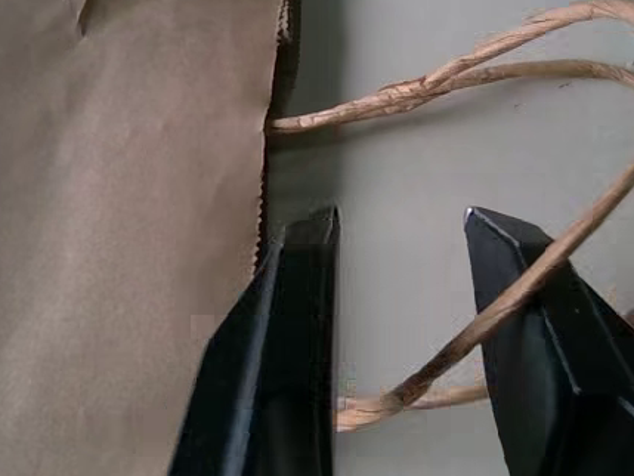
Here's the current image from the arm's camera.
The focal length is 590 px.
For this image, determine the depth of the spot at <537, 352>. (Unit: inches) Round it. 3 in
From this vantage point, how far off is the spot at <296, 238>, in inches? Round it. 3 in
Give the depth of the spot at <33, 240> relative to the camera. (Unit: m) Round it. 0.16 m
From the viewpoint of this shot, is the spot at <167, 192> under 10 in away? yes
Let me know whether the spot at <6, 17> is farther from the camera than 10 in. no
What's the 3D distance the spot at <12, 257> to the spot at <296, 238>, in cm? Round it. 11 cm
